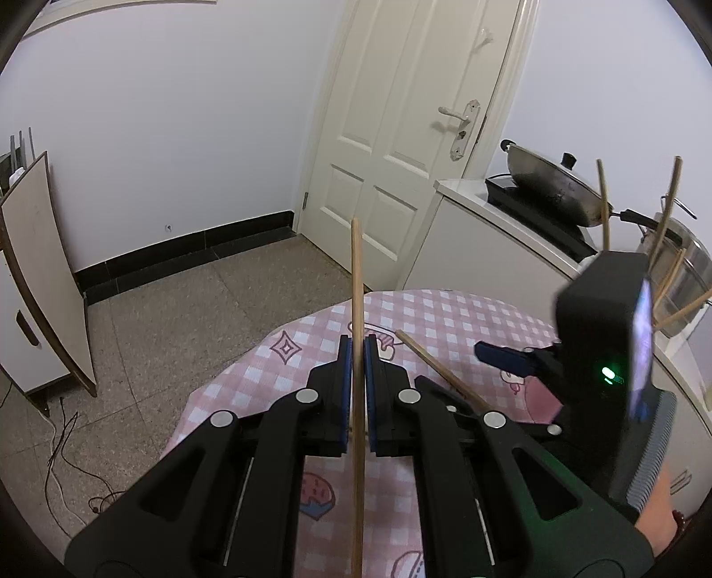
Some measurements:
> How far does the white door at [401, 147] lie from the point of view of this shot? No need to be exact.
107 centimeters
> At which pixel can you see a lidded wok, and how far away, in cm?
[548, 187], 47 centimeters
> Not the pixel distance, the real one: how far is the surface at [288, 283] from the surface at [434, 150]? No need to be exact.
88 centimeters
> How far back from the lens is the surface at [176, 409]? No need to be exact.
67 centimeters
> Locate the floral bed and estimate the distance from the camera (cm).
This image doesn't seem to have a floral bed in it.
